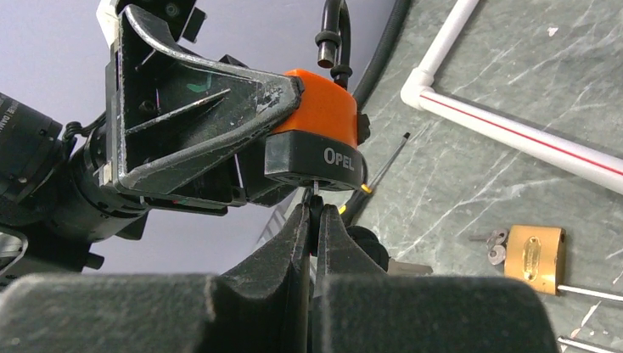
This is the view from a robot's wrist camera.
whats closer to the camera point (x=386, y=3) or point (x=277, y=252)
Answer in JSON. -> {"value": "point (x=277, y=252)"}
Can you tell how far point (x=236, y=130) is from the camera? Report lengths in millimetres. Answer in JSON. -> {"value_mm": 140}
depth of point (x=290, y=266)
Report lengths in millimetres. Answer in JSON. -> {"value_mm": 83}
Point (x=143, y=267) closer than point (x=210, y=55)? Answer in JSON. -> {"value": false}
